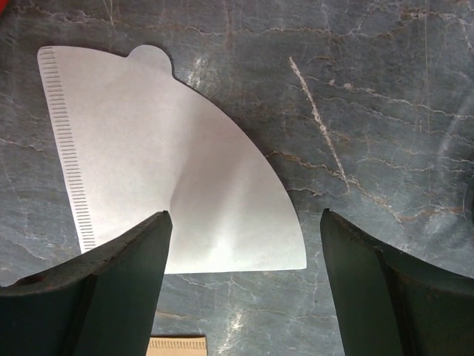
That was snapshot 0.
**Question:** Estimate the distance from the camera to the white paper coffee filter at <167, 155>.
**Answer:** 150 mm

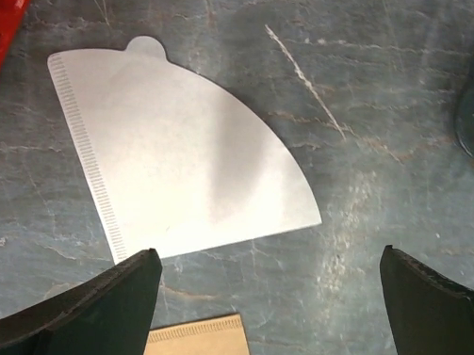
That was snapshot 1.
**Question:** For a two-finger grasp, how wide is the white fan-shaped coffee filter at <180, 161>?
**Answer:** 96 mm

